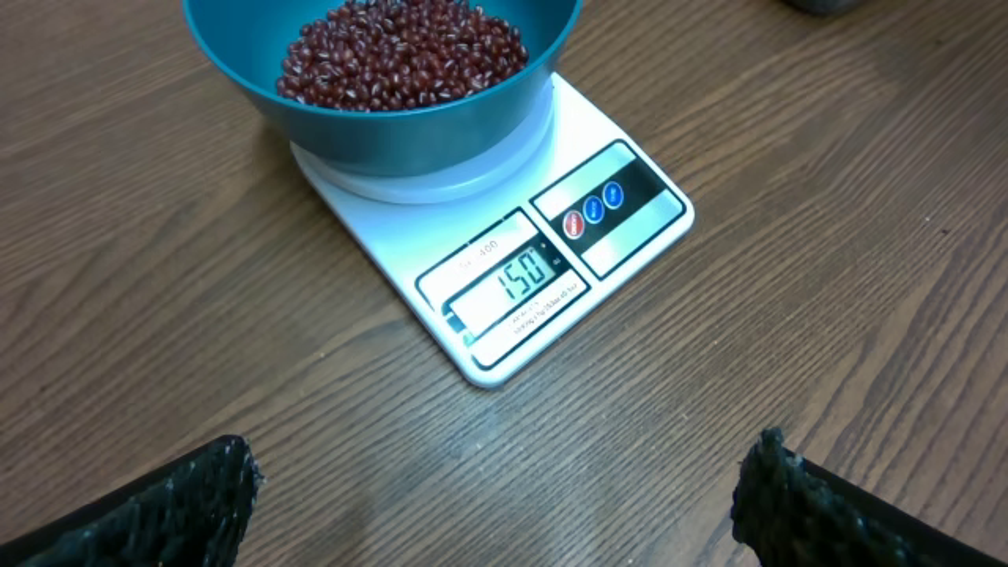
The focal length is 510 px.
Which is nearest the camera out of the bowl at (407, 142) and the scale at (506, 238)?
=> bowl
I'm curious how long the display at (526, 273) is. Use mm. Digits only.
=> 51
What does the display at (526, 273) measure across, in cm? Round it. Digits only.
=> 2
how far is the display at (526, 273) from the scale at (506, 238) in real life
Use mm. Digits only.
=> 20
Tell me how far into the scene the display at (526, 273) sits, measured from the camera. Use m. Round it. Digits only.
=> 0.25
